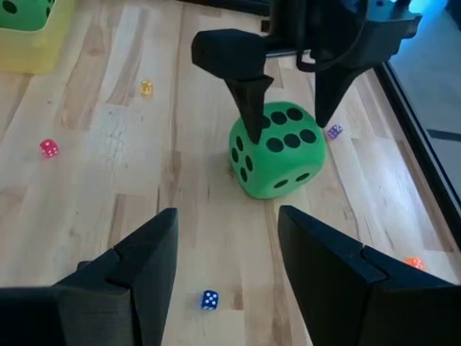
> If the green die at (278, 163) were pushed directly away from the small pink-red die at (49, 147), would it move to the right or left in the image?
Right.
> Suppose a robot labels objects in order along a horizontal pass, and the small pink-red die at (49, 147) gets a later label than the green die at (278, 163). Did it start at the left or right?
Right.
